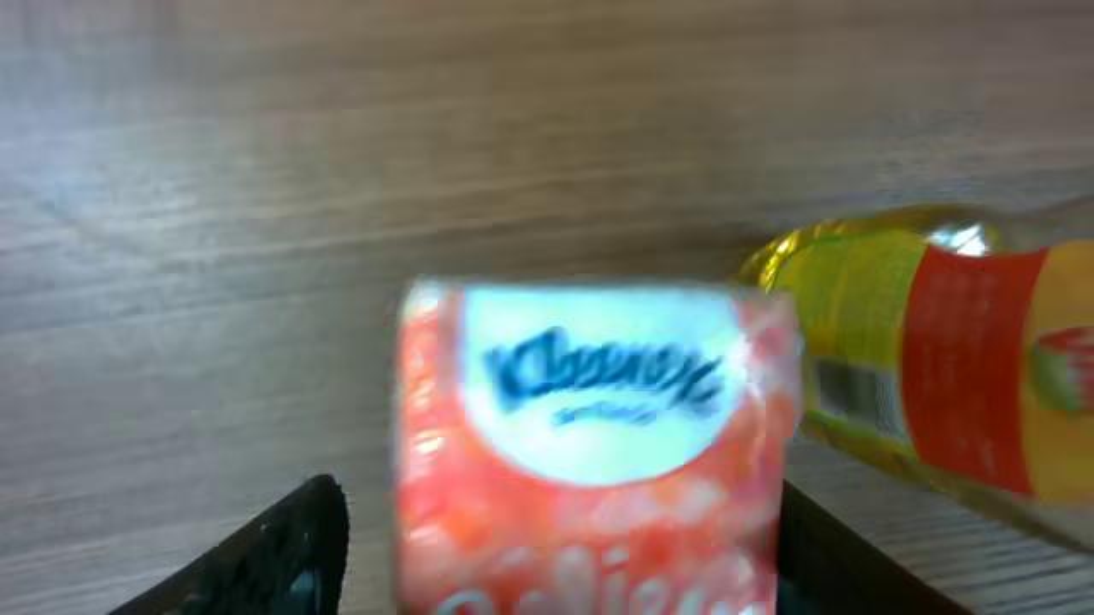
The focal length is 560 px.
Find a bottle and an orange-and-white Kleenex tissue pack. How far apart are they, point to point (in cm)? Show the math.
Bottle: pixel (947, 316), depth ≈ 10.0 cm
Orange-and-white Kleenex tissue pack: pixel (599, 398), depth ≈ 8.0 cm
Offset in the image plane ≈ 6.6 cm
Depth offset = 10.0 − 8.0 = 2.0 cm
Straight-line distance = √(offset in the image plane² + depth offset²) = √(6.6² + 2.0²) = 6.9 cm
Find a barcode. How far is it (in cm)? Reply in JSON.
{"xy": [860, 390], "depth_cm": 12.2}
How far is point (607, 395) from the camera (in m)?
0.080
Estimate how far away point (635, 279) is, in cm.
18.1
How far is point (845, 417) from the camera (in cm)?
13.0
